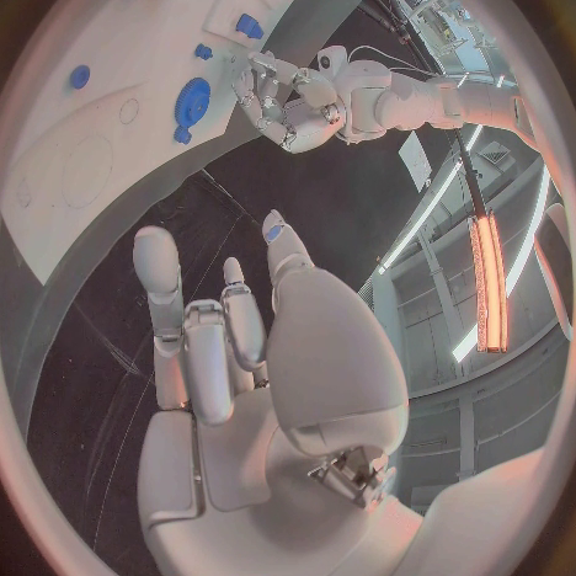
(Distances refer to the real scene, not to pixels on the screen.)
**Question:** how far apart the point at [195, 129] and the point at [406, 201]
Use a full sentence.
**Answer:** The Euclidean distance from the point at [195, 129] to the point at [406, 201] measures 122.4 cm.

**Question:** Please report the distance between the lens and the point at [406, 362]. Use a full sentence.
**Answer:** In camera coordinates, the point at [406, 362] has a depth of 219.9 cm.

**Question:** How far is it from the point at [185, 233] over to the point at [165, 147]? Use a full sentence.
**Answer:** distance from the point at [185, 233] to the point at [165, 147] is roughly 60.5 cm

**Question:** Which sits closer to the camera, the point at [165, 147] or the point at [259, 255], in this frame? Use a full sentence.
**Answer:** In the comparison between the point at [165, 147] and the point at [259, 255], the closer to the camera is the point at [165, 147].

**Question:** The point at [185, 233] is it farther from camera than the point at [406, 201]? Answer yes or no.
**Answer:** No.

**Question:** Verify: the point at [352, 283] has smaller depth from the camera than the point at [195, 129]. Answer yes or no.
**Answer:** No.

